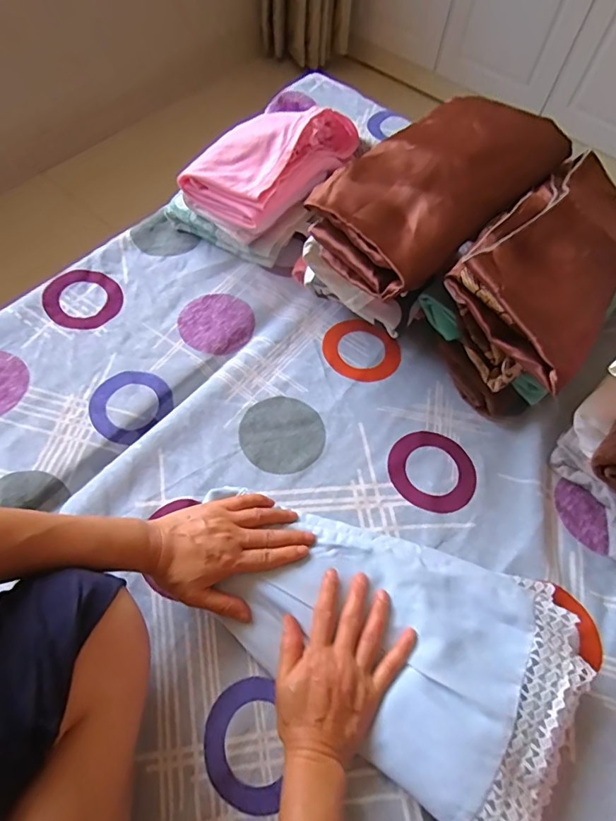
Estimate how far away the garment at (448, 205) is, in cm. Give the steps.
Endpoints: (346, 279), (537, 115)
Real span ≈ 26.6 cm
Span in pixels = √((537 − 346)² + (279 − 115)²) = 252 px
Focal length ≈ 470 px
Distance = focal length × real span / span in pixels = 470 × 26.6 / 252 = 49.6 cm
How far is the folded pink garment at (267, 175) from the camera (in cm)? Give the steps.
Endpoints: (206, 219), (333, 110)
Real span ≈ 22.4 cm
Span in pixels = √((333 − 206)² + (219 − 110)²) = 167 px
Distance = focal length × real span / span in pixels = 470 × 22.4 / 167 = 63.0 cm
